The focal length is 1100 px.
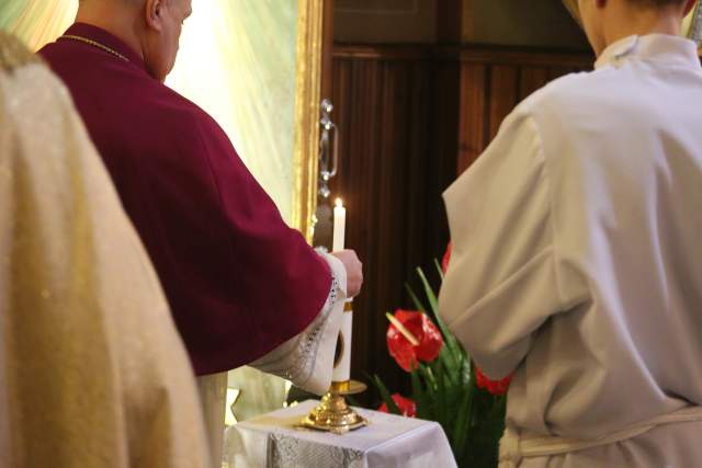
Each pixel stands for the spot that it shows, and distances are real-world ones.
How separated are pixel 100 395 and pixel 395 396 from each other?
8.51ft

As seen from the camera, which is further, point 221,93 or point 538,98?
point 221,93

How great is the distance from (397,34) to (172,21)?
9.69 feet

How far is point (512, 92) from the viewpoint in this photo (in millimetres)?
4828

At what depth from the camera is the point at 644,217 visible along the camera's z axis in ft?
5.33

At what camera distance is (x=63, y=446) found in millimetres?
792

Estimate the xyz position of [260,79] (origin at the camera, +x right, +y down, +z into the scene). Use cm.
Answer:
(-28, -48, 340)

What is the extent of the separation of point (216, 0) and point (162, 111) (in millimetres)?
1536

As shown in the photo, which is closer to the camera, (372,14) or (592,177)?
(592,177)

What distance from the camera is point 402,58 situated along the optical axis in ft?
16.0

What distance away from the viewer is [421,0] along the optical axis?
16.0ft

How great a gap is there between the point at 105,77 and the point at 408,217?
317 centimetres

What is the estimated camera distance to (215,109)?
3.40m

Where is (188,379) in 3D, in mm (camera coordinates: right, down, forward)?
(-120, 108, 809)

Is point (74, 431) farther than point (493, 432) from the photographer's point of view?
No

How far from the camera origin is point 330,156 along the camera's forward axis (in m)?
4.16

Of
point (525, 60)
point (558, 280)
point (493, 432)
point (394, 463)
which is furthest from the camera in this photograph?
point (525, 60)

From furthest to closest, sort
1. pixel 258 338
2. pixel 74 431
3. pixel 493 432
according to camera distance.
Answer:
pixel 493 432, pixel 258 338, pixel 74 431

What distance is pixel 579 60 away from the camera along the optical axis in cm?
487

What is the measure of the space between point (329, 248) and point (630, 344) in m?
1.90

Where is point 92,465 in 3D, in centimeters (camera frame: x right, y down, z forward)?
(-18, 17, 78)

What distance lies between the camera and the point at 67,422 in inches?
31.0

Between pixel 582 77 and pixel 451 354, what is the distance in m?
1.69
